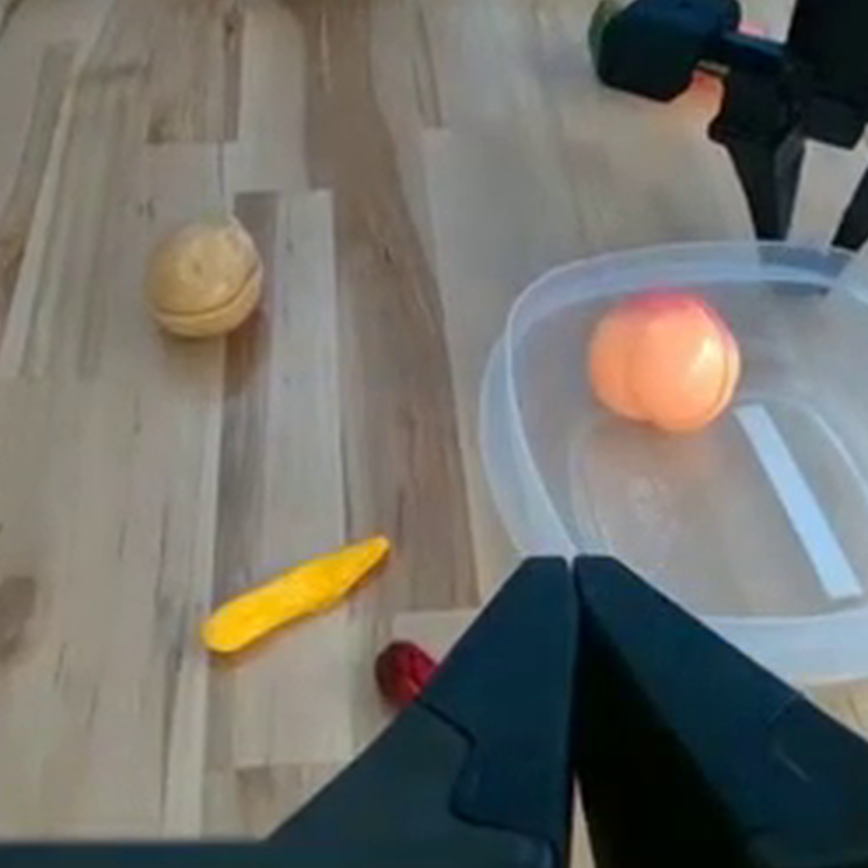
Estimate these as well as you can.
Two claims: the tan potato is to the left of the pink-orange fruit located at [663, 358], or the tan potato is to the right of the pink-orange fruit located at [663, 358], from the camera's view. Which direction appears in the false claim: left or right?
Right.
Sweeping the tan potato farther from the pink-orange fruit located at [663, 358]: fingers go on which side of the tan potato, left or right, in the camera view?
Right.
